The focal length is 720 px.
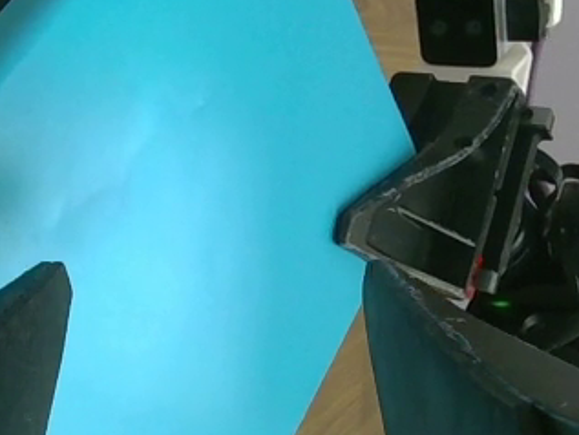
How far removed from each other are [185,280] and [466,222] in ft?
0.496

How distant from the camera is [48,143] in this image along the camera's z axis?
0.163 m

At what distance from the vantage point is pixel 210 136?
21.0 cm

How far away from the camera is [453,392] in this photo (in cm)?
10.0

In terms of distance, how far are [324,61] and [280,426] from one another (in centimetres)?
13.2

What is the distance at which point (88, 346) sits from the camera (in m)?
0.185

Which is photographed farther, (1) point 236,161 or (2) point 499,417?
(1) point 236,161

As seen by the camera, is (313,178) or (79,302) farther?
(313,178)

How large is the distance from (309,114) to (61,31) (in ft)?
0.346

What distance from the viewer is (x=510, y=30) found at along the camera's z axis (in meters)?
0.360

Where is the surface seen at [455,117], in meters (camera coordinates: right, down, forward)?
(0.072, -0.045, 0.321)

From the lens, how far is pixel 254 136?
0.226 metres

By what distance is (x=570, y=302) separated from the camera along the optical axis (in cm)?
37.9

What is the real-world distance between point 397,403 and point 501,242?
212mm

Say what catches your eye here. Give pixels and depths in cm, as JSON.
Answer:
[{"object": "teal lid", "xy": [161, 170], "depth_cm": 19.6}]

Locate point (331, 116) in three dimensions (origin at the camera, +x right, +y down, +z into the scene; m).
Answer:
(0.014, -0.037, 0.258)

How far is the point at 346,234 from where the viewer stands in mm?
269
